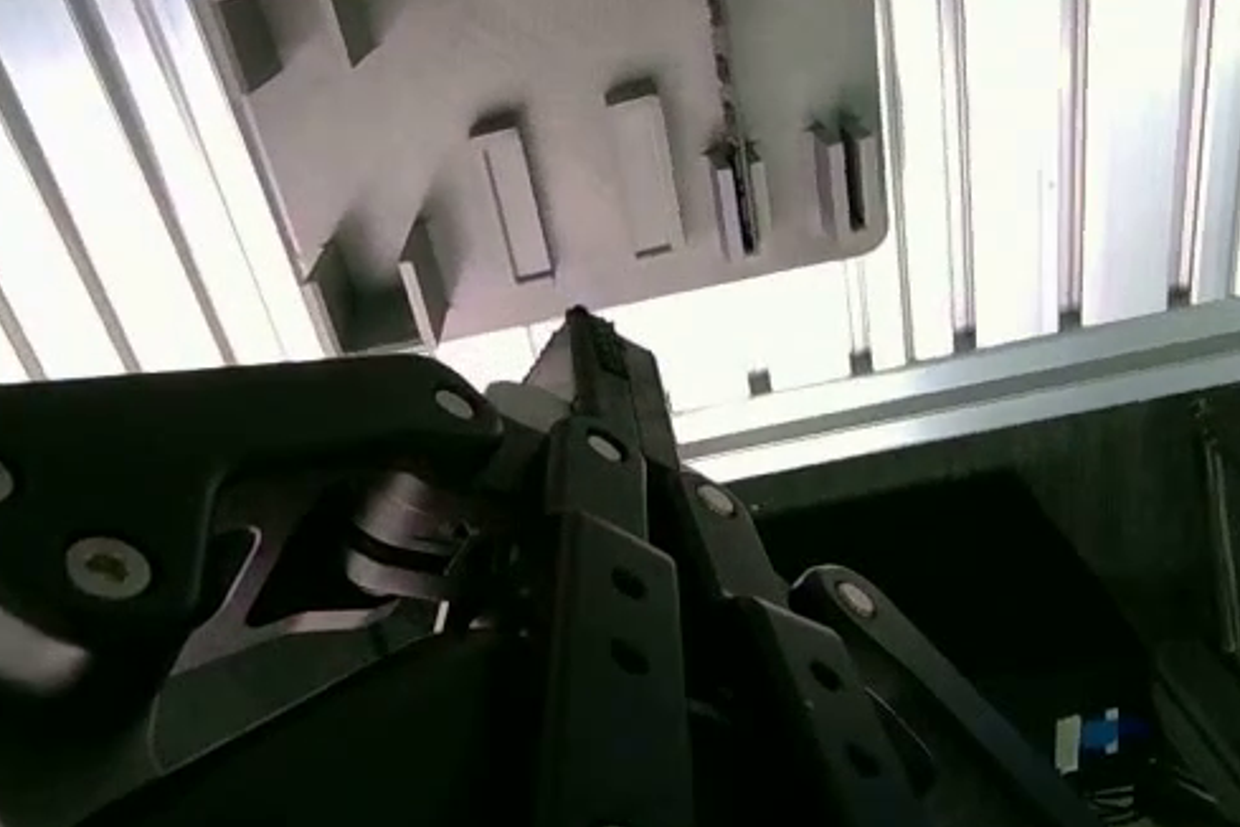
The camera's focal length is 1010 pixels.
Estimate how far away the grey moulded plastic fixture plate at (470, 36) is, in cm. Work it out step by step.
Actual size ≈ 21.3 cm
Edge pixels: (237, 100), (875, 64)
Size in pixels = sqrt((875 - 237)^2 + (100 - 64)^2) = 639 px
Depth = focal length * actual size / size in pixels = 1010 * 21.3 / 639 = 33.7 cm
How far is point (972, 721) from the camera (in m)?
0.11
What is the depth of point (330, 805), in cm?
6.9
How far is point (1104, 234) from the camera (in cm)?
36.2
